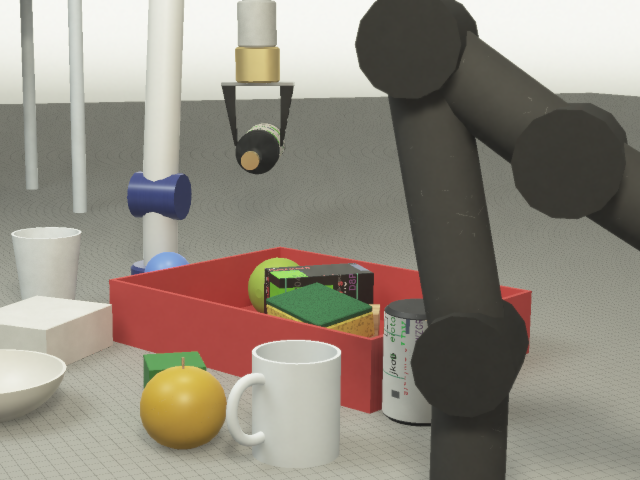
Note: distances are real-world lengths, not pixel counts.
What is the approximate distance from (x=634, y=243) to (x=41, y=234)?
96.3 centimetres

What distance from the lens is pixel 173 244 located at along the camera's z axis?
166.6 centimetres

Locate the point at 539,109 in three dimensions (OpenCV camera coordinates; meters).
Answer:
(0.142, -0.084, 0.751)

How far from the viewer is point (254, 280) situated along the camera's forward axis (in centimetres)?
147.4

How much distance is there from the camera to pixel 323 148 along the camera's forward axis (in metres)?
3.69

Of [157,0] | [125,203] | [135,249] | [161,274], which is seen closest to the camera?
[161,274]

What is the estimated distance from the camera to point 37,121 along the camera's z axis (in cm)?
461.1

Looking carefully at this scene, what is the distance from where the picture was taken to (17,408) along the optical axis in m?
1.08

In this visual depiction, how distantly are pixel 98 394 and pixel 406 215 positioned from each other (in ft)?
4.15

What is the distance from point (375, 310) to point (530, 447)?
33.6 centimetres

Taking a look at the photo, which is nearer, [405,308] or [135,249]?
[405,308]

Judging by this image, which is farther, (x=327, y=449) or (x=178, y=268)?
(x=178, y=268)

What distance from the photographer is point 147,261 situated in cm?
166.5

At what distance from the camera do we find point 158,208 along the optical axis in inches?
64.51

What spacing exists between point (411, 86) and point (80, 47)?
1.66 meters

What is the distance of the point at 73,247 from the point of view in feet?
4.85

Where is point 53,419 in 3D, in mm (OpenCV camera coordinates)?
(-256, 173, 1118)
